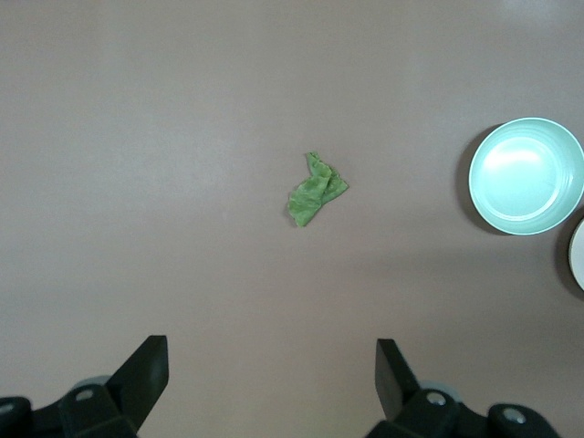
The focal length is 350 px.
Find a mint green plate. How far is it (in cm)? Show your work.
Location: (526, 178)
Opposite edges: (526, 118), (526, 234)
Size in pixels = 234 - 118 = 116 px
Physical size: about 19.7 cm
Distance from the camera = focal length * physical size / size in pixels = 350 * 19.7 / 116 = 59.4 cm
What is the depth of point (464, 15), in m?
0.59
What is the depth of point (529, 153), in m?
0.61
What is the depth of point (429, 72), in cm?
60.4
